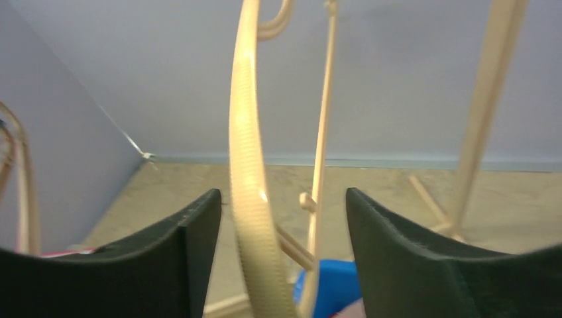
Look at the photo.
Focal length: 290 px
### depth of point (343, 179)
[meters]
approx. 0.669 m

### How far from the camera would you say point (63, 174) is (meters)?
approx. 0.759 m

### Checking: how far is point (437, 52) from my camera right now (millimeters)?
approx. 469 mm

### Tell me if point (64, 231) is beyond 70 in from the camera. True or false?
false

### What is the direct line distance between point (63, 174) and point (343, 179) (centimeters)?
approx. 73.4 cm

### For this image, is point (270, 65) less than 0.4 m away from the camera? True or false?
false

